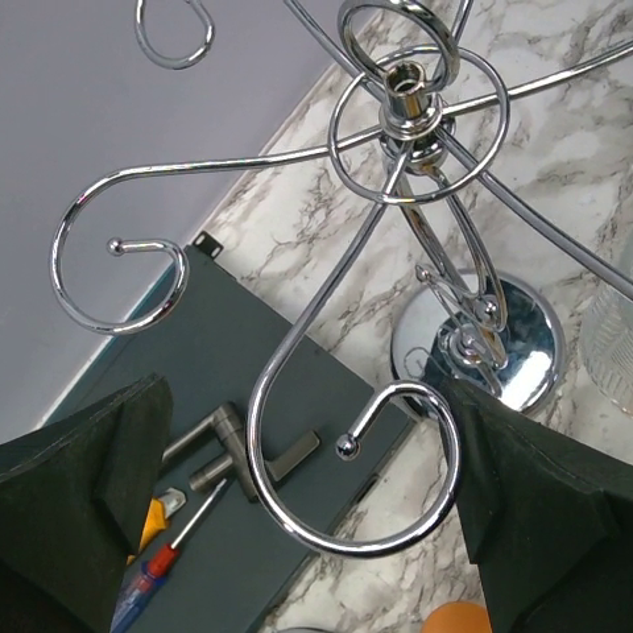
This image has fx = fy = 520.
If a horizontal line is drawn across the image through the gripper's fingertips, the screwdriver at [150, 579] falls below it.
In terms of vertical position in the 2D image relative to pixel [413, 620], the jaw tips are further up.
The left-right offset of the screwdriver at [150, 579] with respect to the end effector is 138 mm to the left.
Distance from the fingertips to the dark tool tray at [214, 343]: 352 mm.
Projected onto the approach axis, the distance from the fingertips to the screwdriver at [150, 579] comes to 28 mm.
